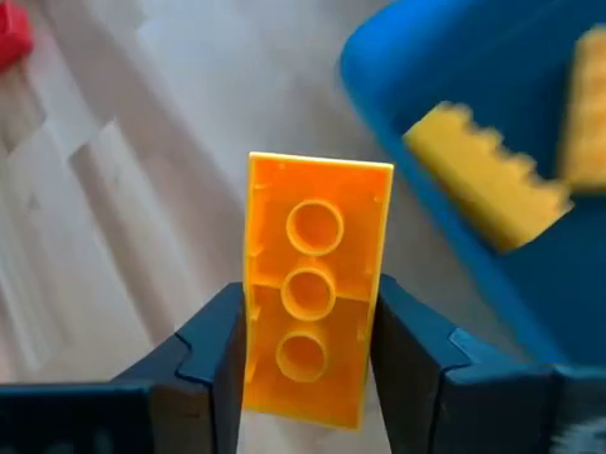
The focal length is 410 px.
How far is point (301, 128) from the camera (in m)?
0.226
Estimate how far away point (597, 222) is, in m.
0.173
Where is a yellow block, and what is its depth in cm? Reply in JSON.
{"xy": [511, 203], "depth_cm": 15.7}
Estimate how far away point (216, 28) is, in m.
0.257
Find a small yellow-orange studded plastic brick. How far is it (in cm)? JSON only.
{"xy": [318, 203], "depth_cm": 8.4}
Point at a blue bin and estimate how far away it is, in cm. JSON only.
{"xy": [477, 52], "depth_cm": 19.9}
